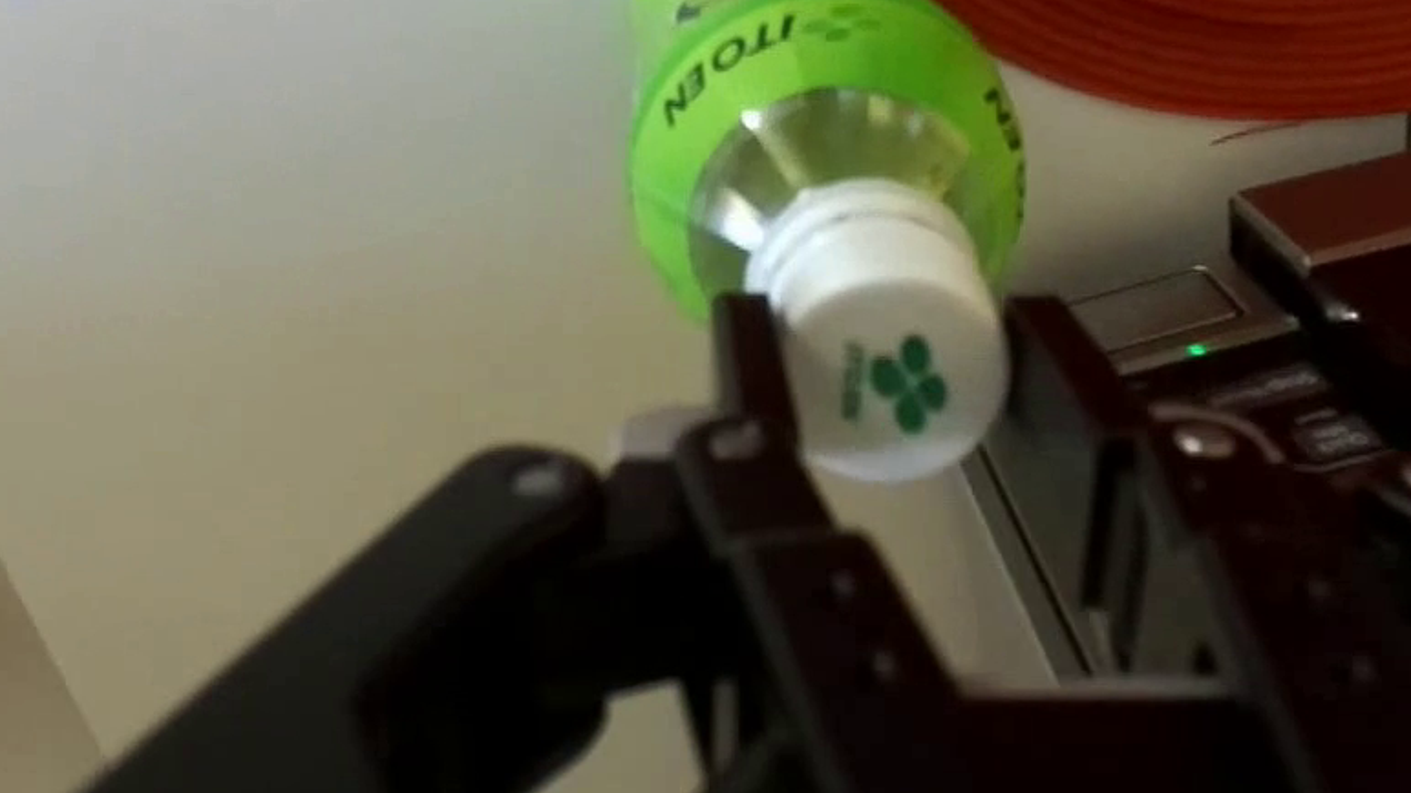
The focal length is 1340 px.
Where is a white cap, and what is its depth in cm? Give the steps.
Pixel: (865, 274)
Edges: (832, 186), (933, 472)
Span in pixels = √((933 - 832)² + (472 - 186)²) = 303 px
True span ≈ 3.9 cm
Depth = focal length × true span / span in pixels = 1340 × 3.9 / 303 = 17.2 cm
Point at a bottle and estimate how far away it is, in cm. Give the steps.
Pixel: (825, 152)
Edges: (675, 294), (977, 43)
Span in pixels = √((977 - 675)² + (294 - 43)²) = 393 px
True span ≈ 5.9 cm
Depth = focal length × true span / span in pixels = 1340 × 5.9 / 393 = 20.1 cm
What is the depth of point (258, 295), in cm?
39.6
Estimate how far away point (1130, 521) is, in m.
0.129
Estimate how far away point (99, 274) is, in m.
0.391
